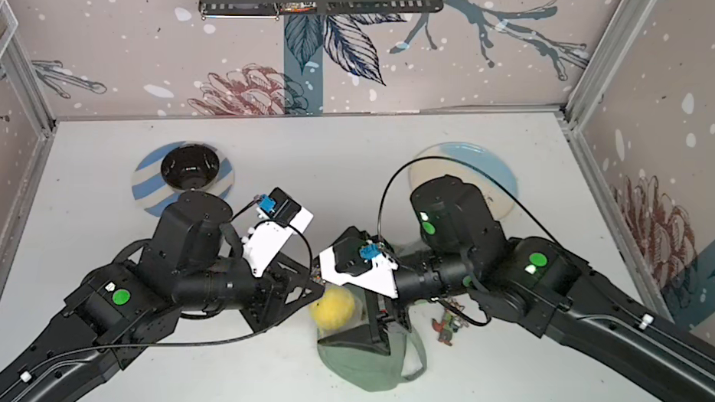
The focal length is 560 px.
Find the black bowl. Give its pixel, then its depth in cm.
(183, 161), 107.6 cm
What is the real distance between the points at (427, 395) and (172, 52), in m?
0.796
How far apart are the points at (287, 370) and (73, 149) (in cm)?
66.1
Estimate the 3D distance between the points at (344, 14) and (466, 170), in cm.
40.1
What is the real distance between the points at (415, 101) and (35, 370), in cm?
100.5
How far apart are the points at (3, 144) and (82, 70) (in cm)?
22.1
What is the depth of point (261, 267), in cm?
60.6
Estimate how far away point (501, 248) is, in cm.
57.1
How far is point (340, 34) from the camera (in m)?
1.160
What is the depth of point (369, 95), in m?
1.251
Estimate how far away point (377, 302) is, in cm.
59.7
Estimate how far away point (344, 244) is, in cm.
65.3
